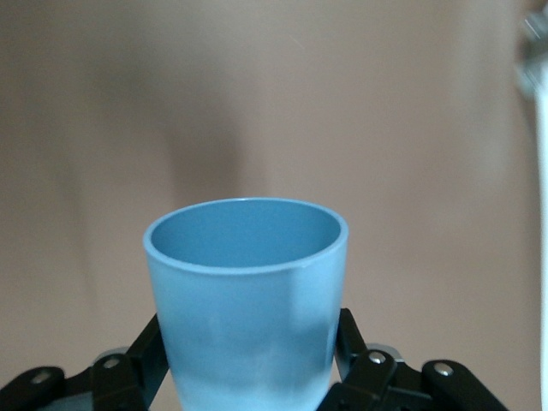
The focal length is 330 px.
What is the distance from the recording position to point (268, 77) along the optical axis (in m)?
0.33

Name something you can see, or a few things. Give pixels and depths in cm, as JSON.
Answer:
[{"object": "cup", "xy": [247, 308], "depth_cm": 10.2}]

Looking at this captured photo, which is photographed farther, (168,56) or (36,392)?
(168,56)

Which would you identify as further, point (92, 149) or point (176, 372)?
point (92, 149)

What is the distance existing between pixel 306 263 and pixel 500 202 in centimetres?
36.7

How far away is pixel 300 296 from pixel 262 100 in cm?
25.9

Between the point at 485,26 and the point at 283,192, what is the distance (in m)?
0.28

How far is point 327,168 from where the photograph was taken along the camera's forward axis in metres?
0.34

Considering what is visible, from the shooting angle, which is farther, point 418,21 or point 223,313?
point 418,21

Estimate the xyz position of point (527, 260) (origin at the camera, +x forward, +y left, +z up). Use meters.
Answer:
(0.389, -0.298, -0.064)

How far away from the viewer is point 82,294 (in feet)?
1.04

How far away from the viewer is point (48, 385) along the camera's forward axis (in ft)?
0.33

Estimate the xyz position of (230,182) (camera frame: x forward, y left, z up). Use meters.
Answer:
(0.329, 0.045, 0.024)

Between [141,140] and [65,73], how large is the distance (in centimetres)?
8.6

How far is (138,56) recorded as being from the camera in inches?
11.84

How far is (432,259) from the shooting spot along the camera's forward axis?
14.67 inches

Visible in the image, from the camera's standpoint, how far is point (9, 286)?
12.05 inches

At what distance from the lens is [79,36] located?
0.956 ft
